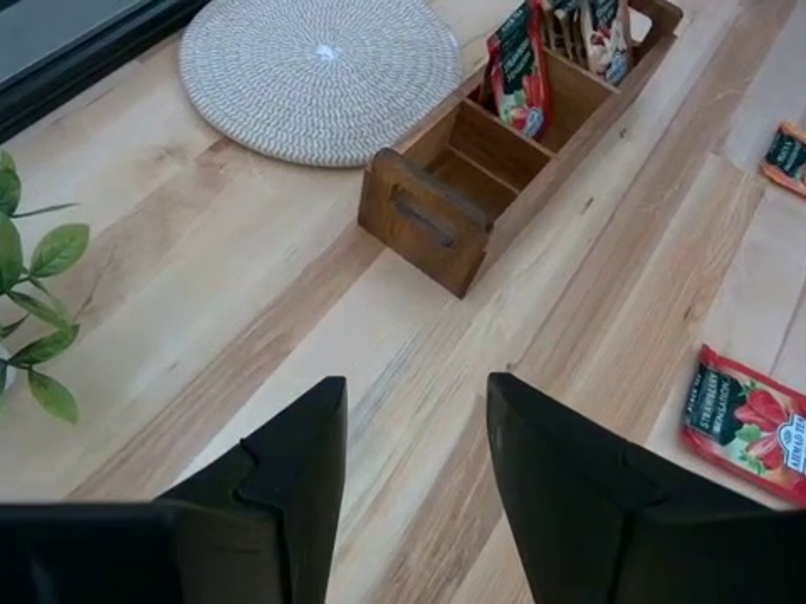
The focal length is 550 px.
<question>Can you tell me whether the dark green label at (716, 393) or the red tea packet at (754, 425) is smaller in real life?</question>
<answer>dark green label</answer>
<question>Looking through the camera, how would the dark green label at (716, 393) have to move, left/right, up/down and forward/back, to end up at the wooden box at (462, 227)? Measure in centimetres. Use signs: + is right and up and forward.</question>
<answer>-14.4, 8.7, -2.5</answer>
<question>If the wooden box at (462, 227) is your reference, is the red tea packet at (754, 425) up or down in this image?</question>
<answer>down</answer>
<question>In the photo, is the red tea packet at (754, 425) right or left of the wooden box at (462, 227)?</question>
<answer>right</answer>
